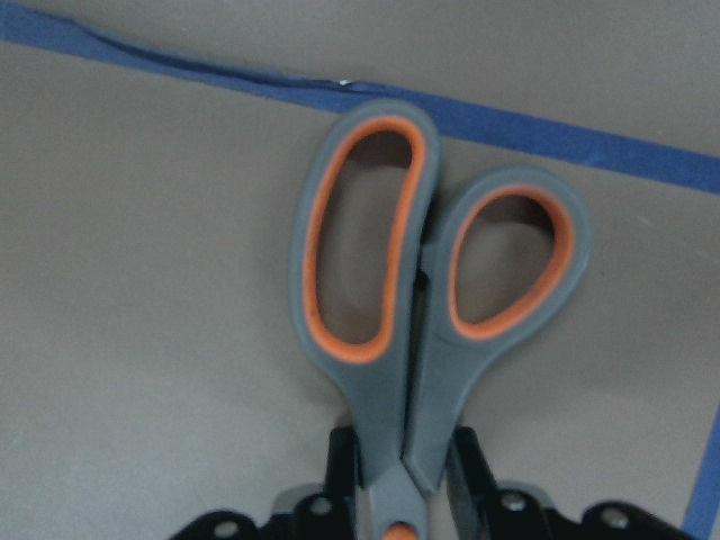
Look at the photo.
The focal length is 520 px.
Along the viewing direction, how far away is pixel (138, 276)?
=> 5.8 in
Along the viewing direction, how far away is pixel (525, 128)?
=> 5.7 in
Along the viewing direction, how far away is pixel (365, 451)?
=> 5.7 in
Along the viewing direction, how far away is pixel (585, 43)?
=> 5.6 in
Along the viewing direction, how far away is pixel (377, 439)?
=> 5.6 in
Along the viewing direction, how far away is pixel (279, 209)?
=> 5.7 in
